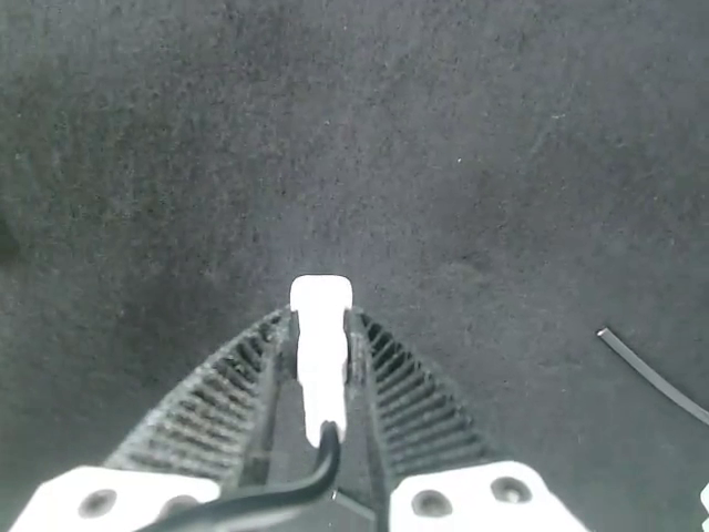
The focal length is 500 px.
(1) Can you tell if the narrow white plug located at [322, 349] is more than 20cm away from the camera? (Y/N)
Solution: N.
(2) Can you tell me whether the surface at [337, 18] or the surface at [17, 509] is closer to the camera?
Solution: surface at [337, 18]
(3) camera to the surface at [191, 85] distance pls
(in centimetres) Leave out the unit.
Solution: 18.4
(4) Depth ordering question: the surface at [170, 130] in front of the surface at [503, 510] relative to the camera? (Y/N)
Solution: N.
(5) What distance is the surface at [296, 87] from the camera at, in centimetres? Leave out the unit.
Solution: 18.3
(6) distance from the surface at [503, 510] to the narrow white plug located at [322, 349], in centimetres? Leave out the unit.
Solution: 5.7
